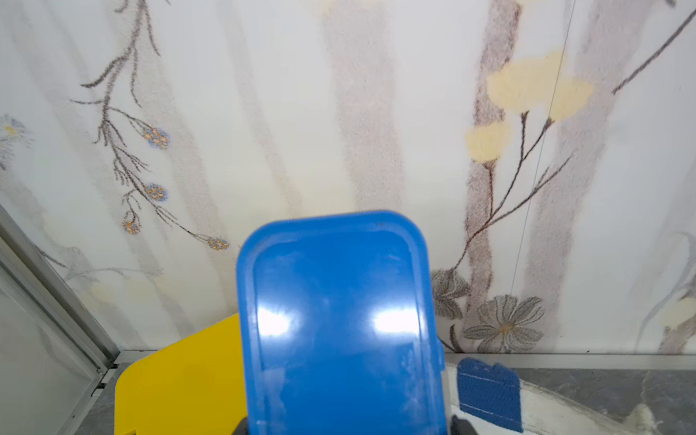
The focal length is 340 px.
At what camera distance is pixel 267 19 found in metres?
0.28

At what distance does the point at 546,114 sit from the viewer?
0.30m

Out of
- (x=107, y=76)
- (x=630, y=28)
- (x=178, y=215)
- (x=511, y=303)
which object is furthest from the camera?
(x=511, y=303)

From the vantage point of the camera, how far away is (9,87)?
325 millimetres

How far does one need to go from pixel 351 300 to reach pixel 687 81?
1.177 feet

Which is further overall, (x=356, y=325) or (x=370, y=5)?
(x=370, y=5)

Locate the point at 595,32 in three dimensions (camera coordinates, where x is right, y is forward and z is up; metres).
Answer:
(0.189, 0.267, 0.131)

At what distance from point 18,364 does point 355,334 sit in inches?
21.74

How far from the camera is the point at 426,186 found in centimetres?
34.7

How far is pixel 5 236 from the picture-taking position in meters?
0.40

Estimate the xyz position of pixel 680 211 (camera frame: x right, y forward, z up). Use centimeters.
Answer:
(33.2, 33.7, 0.5)

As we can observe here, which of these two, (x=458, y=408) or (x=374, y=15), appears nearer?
(x=458, y=408)

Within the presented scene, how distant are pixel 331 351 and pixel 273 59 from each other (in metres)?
0.27

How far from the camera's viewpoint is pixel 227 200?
1.225ft

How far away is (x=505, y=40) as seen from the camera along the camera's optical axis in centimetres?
27.5

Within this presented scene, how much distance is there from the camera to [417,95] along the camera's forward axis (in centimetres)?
30.1

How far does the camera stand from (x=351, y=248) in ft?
0.26

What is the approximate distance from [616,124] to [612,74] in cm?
4.3

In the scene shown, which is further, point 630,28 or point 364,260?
point 630,28

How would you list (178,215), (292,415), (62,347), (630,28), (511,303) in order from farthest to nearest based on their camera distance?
1. (62,347)
2. (511,303)
3. (178,215)
4. (630,28)
5. (292,415)

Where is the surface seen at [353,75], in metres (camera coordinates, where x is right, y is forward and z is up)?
(0.005, 0.298, 0.111)

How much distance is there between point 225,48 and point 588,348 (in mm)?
518

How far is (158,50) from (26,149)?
0.19 meters
